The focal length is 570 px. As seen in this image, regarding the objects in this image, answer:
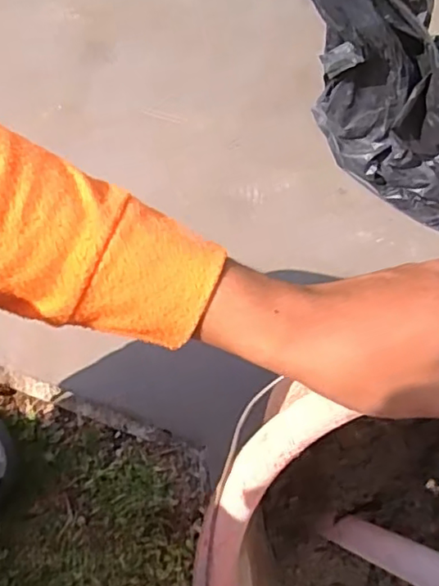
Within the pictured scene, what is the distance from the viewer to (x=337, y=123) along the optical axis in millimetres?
608

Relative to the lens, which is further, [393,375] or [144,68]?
[144,68]

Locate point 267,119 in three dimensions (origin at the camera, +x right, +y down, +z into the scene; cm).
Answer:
(5.9, -21.5, 67.2)

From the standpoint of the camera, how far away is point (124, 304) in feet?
0.86

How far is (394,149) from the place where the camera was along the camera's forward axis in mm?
587

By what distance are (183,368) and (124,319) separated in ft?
1.04

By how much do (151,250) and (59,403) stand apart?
1.293ft

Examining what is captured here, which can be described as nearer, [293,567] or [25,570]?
[293,567]

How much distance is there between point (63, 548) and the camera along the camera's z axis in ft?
1.87

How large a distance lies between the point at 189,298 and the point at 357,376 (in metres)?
0.08

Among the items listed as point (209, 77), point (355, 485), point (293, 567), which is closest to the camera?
point (293, 567)

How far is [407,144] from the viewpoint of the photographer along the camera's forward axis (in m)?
0.58

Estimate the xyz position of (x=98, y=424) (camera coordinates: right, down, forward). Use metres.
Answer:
(-0.117, 0.125, 0.598)

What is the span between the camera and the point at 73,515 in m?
0.58

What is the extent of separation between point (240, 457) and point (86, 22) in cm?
64.4

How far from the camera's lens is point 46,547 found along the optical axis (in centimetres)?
57.1

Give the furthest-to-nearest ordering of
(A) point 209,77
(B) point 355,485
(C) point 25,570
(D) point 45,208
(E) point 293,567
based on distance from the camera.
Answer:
(A) point 209,77, (C) point 25,570, (B) point 355,485, (E) point 293,567, (D) point 45,208

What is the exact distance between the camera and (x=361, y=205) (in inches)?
24.51

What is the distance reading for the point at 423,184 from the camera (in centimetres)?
58.6

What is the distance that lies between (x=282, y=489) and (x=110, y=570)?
0.700ft

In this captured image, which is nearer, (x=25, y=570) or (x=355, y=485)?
(x=355, y=485)

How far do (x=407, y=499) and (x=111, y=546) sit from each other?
267 mm

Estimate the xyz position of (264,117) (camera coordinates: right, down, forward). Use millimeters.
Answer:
(56, -217, 673)
